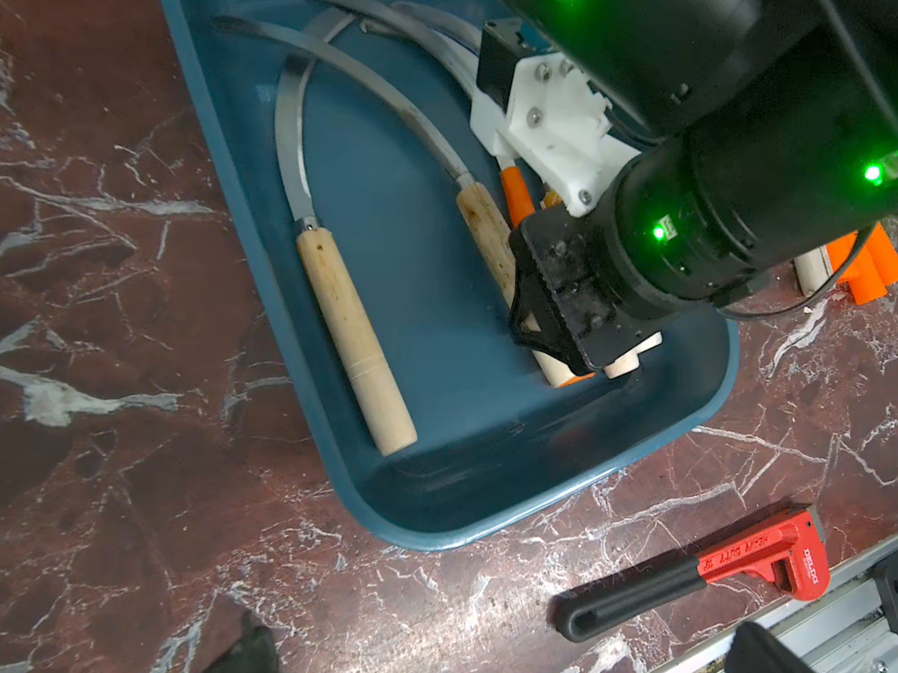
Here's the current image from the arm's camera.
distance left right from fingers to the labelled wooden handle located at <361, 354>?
7.8 cm left
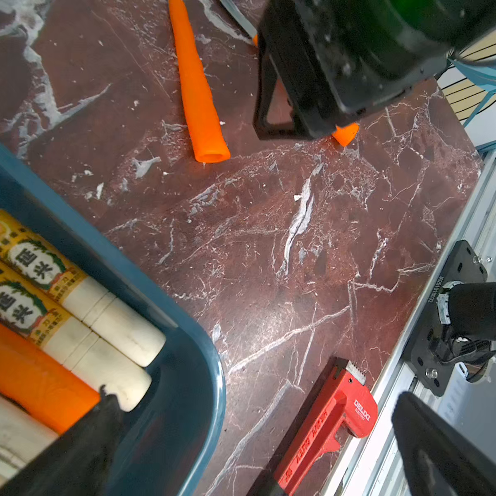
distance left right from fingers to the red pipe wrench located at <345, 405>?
8.1 cm right
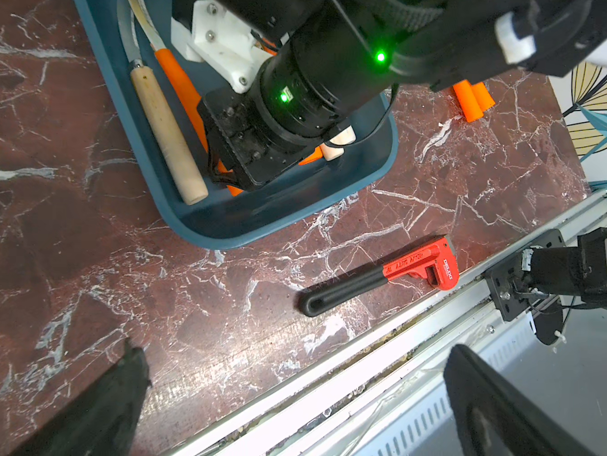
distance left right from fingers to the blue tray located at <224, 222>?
7.0 cm left
